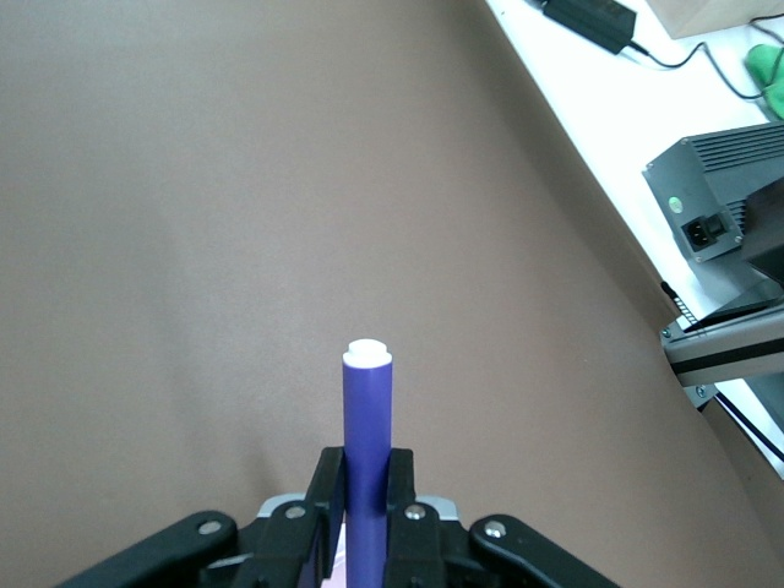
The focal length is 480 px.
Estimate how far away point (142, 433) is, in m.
0.289
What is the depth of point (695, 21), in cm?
58.9
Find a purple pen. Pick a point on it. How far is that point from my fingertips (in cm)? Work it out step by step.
Where the fingertips would meet: at (366, 478), depth ≈ 16.4 cm
Purple pen: at (365, 360), depth ≈ 14.4 cm
Forward = object depth - fingertip depth = 14.4 - 16.4 = -2.0 cm
Right of the fingertips ≈ 0.1 cm
Down from the fingertips ≈ -4.4 cm
Straight-line distance = √(forward² + right² + down²) = √((-2.0)² + 0.1² + (-4.4)²) = 4.8 cm
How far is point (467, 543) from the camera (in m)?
0.113
